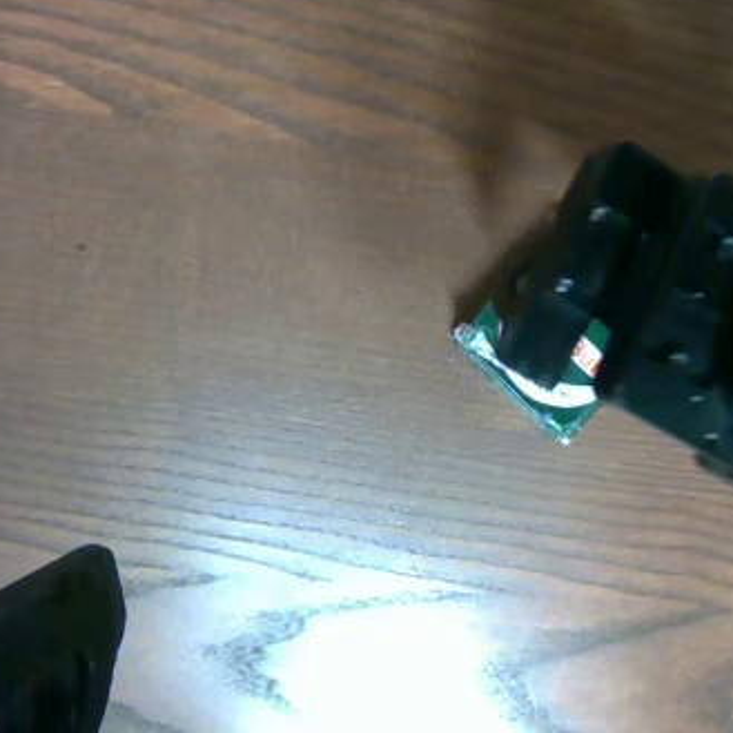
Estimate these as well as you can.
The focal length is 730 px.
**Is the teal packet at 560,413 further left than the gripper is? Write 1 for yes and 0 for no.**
0

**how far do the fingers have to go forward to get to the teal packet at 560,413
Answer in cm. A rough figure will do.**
18 centimeters

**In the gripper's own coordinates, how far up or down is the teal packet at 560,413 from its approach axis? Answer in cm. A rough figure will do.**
down by 8 centimeters

